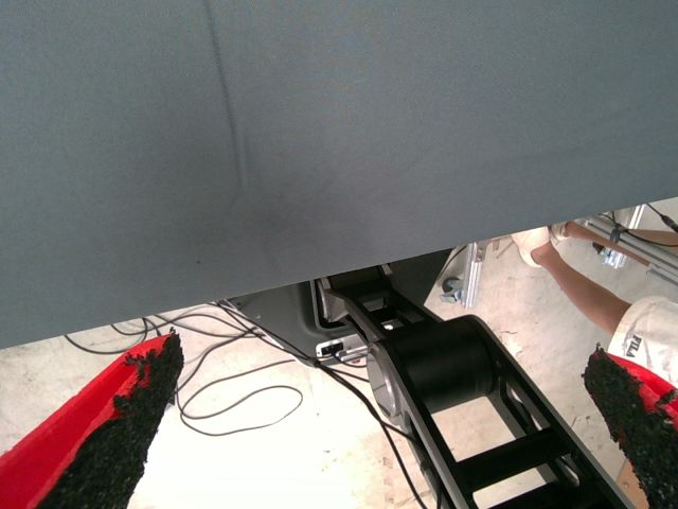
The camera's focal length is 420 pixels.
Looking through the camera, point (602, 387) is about nine centimetres away.
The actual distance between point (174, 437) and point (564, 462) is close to one hundred thirty-four centimetres.
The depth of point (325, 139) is twenty-four centimetres.
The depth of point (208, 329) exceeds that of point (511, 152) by ninety-nine centimetres.
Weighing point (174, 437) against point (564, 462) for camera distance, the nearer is point (564, 462).
